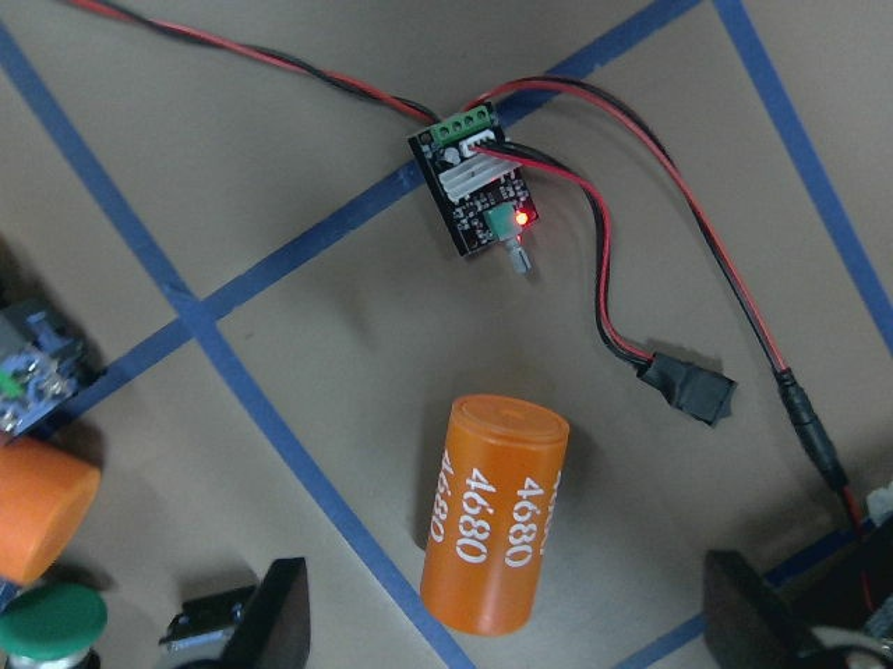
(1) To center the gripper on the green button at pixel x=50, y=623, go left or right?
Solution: Left, judging by the image.
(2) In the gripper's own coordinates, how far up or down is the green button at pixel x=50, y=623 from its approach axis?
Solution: It's 2.6 inches down in the gripper's frame.
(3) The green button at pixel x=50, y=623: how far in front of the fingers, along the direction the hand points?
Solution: Roughly 3.3 inches ahead of the tips.
